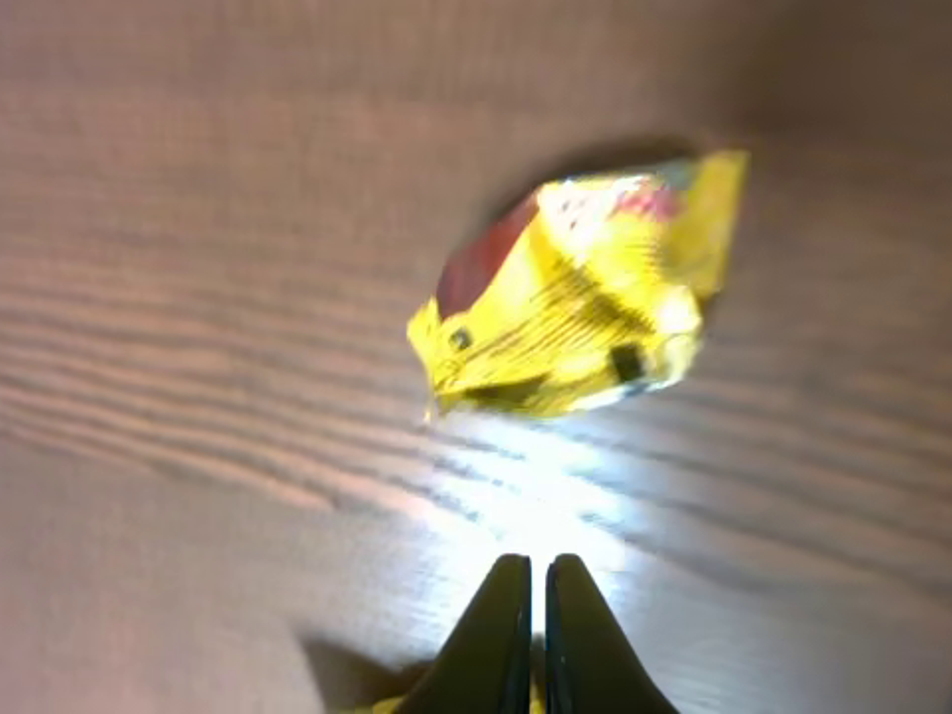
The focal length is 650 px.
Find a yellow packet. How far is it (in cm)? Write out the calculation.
Position in the image: (578, 288)
Endpoints: (565, 177), (603, 403)
Apparent size = √((603 - 565)² + (403 - 177)²) = 229 px
Real size ≈ 6.4 cm
Depth = focal length × real size / apparent size = 650 × 6.4 / 229 = 18.2 cm
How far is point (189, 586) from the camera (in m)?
0.261
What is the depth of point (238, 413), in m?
0.238
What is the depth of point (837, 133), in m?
0.175
